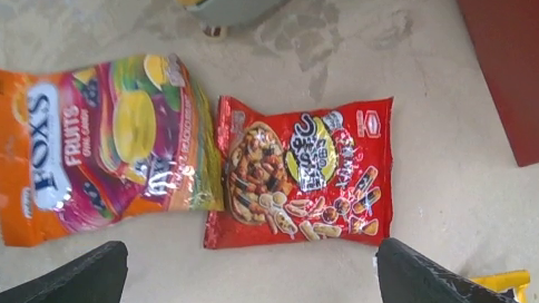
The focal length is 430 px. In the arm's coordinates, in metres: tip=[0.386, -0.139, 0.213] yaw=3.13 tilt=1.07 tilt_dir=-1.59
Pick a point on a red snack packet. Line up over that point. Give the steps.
Red snack packet: at (307, 175)
Where the gripper would land: (255, 268)
Gap right in the picture ≈ 0.037 m
Gap up in the picture ≈ 0.064 m
Picture right, in the arm's axes = (cos(yaw), sin(yaw)) = (cos(3.13), sin(3.13)) = (-1.000, 0.012)
Picture up, in the arm's axes = (-sin(yaw), cos(yaw)) = (-0.012, -1.000)
Move = gap right × picture right + gap up × picture up = 0.037 × (-1.000, 0.012) + 0.064 × (-0.012, -1.000) = (-0.038, -0.064) m
Target = tip + move = (0.386, -0.139) + (-0.038, -0.064) = (0.348, -0.203) m
Length of the move = √((-0.038)² + (-0.064)²) = 0.074 m
Lined up before moving (within 0.02 m)? 0.074 ≥ 0.02, so no
